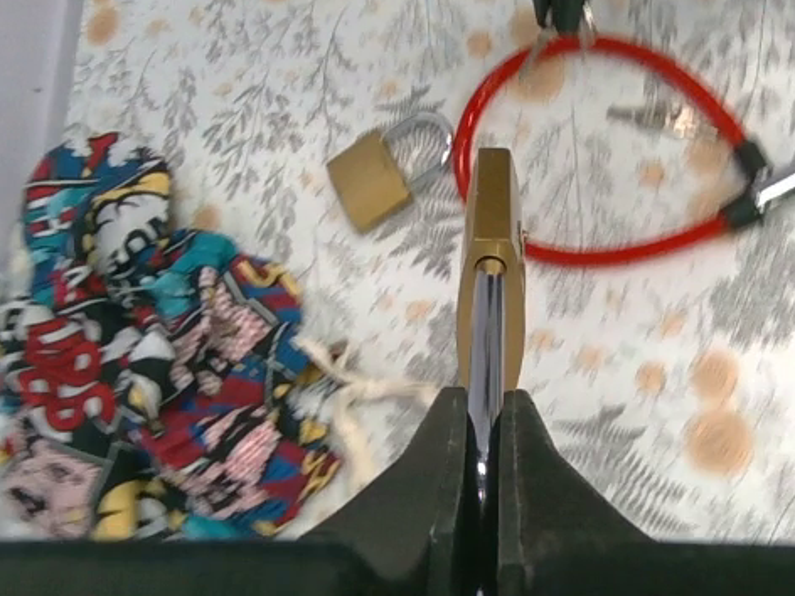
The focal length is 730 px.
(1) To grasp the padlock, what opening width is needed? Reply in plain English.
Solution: Maybe 56mm.
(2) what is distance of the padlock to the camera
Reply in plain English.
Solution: About 539mm.
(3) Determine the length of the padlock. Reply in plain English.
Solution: 101mm or so.
